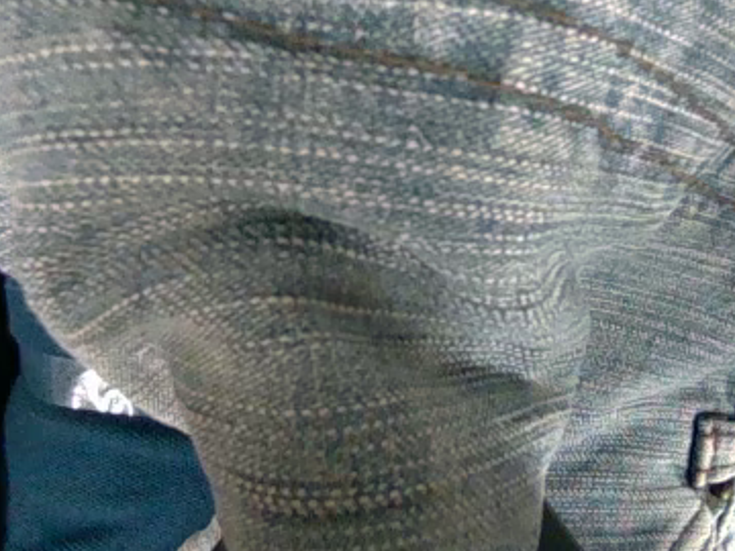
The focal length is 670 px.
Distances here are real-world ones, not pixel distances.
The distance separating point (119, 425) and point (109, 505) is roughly 22 mm.
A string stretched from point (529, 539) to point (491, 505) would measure 5 mm.
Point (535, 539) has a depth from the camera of 67 mm.
